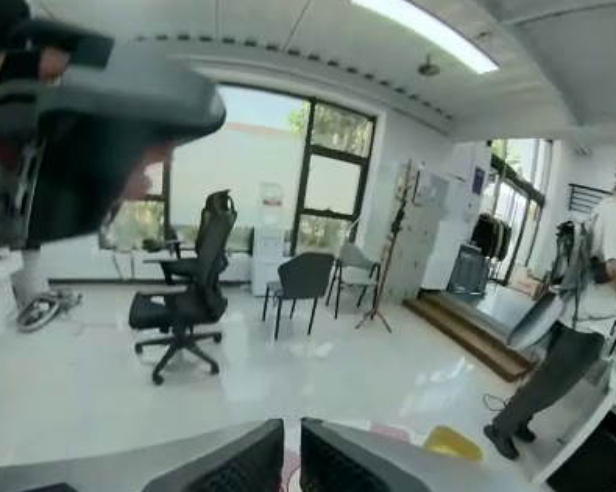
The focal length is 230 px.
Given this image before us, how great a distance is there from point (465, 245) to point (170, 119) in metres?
4.355

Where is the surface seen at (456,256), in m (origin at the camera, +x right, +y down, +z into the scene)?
(2.311, 0.077, 3.412)

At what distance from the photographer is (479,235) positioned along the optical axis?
4.057 metres

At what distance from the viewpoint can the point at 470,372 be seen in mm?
1758

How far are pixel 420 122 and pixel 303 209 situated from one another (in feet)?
7.146

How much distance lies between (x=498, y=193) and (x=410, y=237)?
297.9cm

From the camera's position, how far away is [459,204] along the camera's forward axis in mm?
3629

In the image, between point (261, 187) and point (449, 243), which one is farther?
point (449, 243)

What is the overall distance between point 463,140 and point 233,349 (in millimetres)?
4177

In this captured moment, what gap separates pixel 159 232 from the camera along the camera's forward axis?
2687 mm

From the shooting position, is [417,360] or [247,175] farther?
[247,175]

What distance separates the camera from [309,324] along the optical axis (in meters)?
2.036

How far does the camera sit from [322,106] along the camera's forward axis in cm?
307.4

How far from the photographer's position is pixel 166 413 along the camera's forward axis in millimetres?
953

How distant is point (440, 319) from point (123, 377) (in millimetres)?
3284

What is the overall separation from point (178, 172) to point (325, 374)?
2.768 metres

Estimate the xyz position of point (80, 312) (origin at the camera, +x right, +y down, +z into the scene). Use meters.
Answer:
(-2.232, 0.530, 1.655)

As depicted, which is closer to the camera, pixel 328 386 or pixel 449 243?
pixel 328 386

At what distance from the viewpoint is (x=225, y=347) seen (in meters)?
1.645

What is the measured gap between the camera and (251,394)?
1.235 m

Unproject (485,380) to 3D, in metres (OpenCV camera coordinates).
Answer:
(1.679, 1.139, 1.657)

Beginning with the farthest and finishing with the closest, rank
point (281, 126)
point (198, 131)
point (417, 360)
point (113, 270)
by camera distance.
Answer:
1. point (281, 126)
2. point (113, 270)
3. point (417, 360)
4. point (198, 131)

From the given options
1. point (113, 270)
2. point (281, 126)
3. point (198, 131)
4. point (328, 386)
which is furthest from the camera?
point (281, 126)
